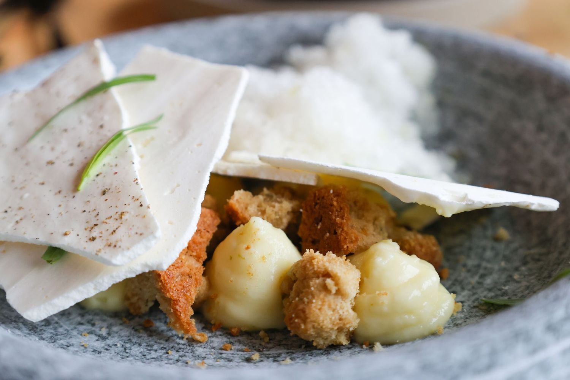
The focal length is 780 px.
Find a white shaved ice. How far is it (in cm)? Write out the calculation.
Pixel: (346, 103)
Endpoints: (238, 108), (433, 100)
Size in the image = sqrt((433 - 238)**2 + (108 - 100)**2) = 195 px
Actual size ~ 6.2 cm
Depth = focal length * actual size / size in the image = 780 * 6.2 / 195 = 24.8 cm
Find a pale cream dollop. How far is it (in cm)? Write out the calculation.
Pixel: (249, 277)
Endpoints: (234, 327), (266, 222)
Size in the image = sqrt((266 - 234)**2 + (327 - 222)**2) = 110 px
Actual size ~ 2.7 cm
Depth = focal length * actual size / size in the image = 780 * 2.7 / 110 = 19.1 cm
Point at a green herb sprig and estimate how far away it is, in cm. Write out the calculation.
Pixel: (95, 92)
Endpoints: (28, 139), (152, 74)
Size in the image = sqrt((152 - 28)**2 + (139 - 74)**2) = 140 px
Actual size ~ 3.9 cm
Depth = focal length * actual size / size in the image = 780 * 3.9 / 140 = 21.7 cm
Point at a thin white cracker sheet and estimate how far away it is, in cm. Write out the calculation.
Pixel: (423, 187)
Endpoints: (259, 158), (553, 210)
Size in the image = sqrt((553 - 259)**2 + (210 - 158)**2) = 299 px
Actual size ~ 7.1 cm
Depth = focal length * actual size / size in the image = 780 * 7.1 / 299 = 18.5 cm
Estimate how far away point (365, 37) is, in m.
0.267
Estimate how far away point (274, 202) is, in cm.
20.4
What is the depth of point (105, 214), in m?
0.182
